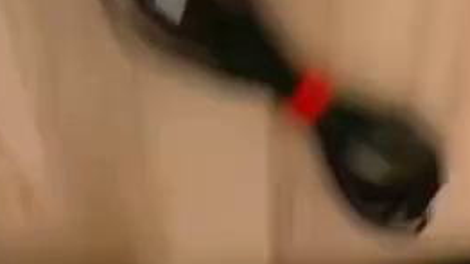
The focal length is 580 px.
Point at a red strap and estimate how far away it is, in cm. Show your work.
Position in the image: (311, 101)
Edge pixels: (300, 119), (324, 73)
Span in the image = √((324 - 300)² + (119 - 73)²) = 52 px
Actual span ≈ 2.2 cm
Distance from the camera = focal length · actual span / span in the image = 580 · 2.2 / 52 = 24.5 cm
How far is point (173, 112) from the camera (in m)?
0.25
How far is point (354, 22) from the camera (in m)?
0.25
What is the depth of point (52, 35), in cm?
22.1
